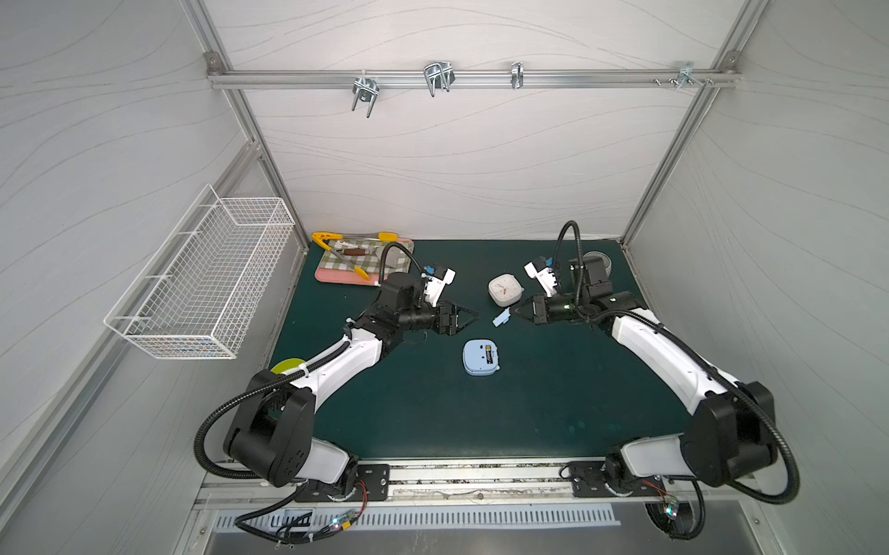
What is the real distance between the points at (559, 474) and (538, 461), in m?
0.050
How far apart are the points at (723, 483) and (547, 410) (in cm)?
46.0
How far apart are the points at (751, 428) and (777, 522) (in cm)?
49.2
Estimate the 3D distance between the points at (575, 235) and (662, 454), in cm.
39.7
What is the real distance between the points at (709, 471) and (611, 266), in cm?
71.4
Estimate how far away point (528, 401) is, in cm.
88.0
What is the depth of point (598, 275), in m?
0.663
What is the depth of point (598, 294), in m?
0.653
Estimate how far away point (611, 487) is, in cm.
72.7
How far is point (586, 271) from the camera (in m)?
0.651
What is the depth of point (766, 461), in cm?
43.8
